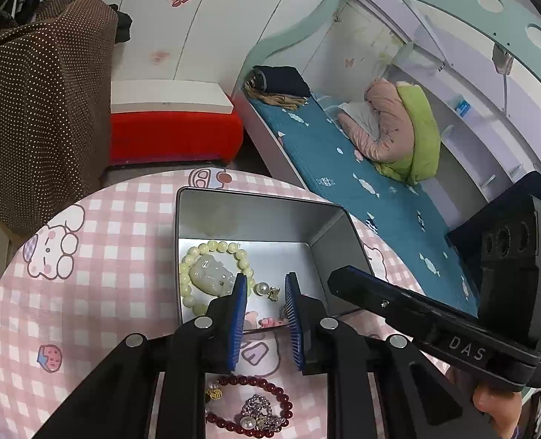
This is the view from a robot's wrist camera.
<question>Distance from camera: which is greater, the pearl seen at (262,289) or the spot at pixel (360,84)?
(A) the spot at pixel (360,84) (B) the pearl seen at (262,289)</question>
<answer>(A)</answer>
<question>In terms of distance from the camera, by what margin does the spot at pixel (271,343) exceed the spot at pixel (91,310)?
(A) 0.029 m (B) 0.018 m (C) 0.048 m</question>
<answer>(C)</answer>
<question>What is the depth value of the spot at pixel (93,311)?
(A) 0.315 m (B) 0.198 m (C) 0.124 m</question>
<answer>(C)</answer>
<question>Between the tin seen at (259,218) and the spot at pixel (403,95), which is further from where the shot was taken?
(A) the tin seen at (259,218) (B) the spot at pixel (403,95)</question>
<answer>(B)</answer>
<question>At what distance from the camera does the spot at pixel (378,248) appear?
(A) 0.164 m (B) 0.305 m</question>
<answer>(B)</answer>
